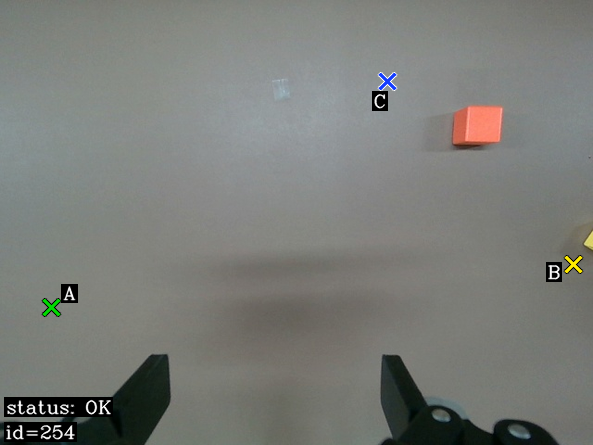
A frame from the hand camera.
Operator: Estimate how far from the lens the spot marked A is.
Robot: 59.9 cm or so.
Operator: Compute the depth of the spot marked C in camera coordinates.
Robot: About 54.1 cm from the camera.
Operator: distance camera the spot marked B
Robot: It's about 57.5 cm away.
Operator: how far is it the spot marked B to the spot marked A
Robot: Around 86.3 cm.
